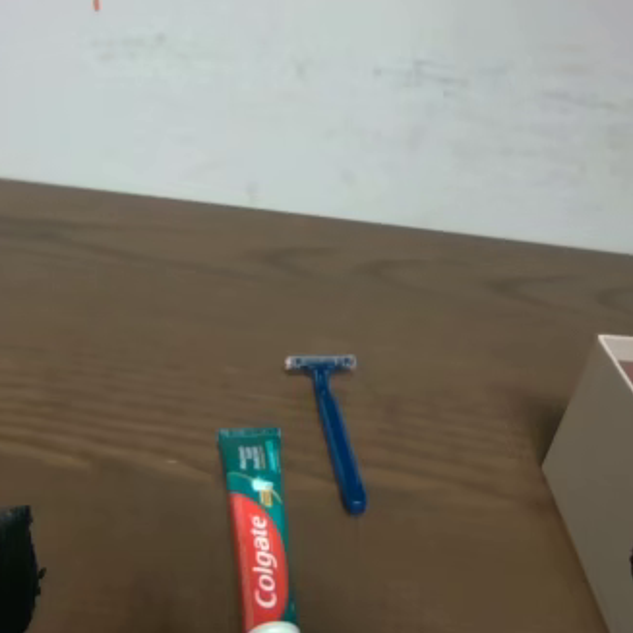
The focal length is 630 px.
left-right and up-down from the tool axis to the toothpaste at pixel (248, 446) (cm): left: 3.9, down: 13.3
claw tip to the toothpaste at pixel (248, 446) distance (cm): 23.6
